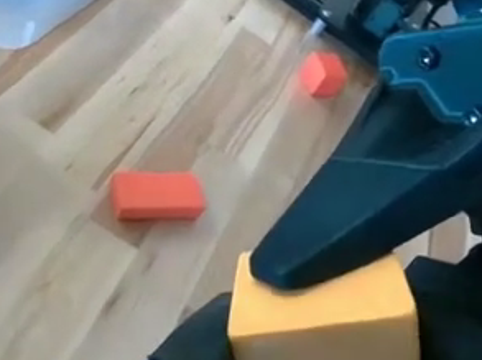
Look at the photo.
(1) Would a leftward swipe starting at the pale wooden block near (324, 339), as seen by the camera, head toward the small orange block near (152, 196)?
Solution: yes
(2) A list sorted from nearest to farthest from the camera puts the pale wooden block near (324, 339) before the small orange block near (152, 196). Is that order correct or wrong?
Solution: correct
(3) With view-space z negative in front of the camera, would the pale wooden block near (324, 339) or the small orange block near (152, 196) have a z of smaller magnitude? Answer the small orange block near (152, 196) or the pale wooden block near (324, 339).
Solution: the pale wooden block
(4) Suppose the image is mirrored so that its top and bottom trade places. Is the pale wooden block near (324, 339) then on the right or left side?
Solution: right
